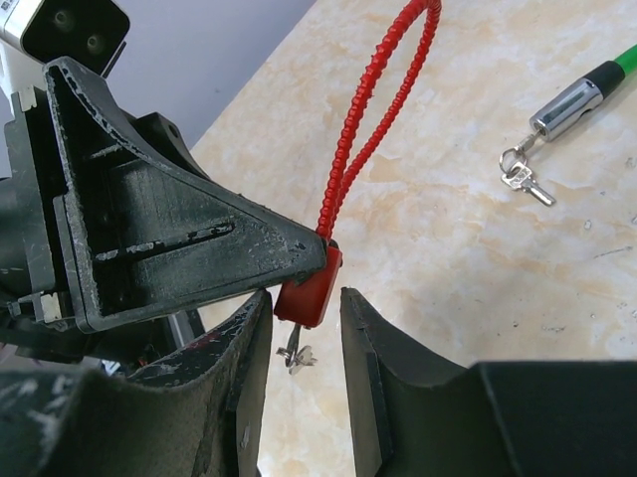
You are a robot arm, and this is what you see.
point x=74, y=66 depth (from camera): 14.3 cm.
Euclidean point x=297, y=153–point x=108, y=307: 33.3 cm.
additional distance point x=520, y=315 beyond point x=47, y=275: 10.7 cm.
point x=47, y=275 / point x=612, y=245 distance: 28.4 cm.
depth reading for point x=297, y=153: 43.8 cm.
